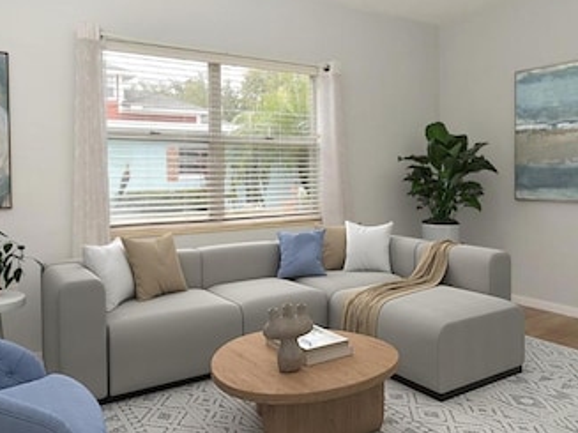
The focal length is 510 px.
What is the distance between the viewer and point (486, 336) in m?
3.00

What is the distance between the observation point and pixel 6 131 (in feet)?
10.7

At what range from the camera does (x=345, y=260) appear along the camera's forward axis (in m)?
4.20

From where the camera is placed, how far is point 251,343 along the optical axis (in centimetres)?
262

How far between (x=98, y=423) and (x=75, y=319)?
96 cm

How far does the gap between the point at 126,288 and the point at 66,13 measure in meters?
1.96

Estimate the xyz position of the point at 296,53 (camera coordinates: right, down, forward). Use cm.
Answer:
(6, -147, 454)

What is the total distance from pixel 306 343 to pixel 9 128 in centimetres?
240

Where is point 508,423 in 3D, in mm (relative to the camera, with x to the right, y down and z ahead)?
(1064, 1002, 2606)

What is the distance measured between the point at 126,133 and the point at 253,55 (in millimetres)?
1295

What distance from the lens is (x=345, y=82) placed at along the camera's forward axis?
4.90 m

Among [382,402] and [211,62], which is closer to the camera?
[382,402]

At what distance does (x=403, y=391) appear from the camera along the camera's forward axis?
2.96m

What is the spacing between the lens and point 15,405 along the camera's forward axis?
158 centimetres

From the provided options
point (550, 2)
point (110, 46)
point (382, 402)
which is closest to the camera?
point (382, 402)

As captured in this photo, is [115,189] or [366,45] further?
[366,45]

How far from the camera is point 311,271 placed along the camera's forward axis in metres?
3.93

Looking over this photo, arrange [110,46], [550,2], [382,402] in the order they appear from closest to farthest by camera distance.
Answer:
[382,402] < [110,46] < [550,2]

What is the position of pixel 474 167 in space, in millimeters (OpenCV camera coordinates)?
(1731, -476, 4851)

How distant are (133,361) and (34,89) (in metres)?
1.94

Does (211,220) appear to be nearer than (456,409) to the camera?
No

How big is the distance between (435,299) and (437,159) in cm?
211

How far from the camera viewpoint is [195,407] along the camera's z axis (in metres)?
2.79
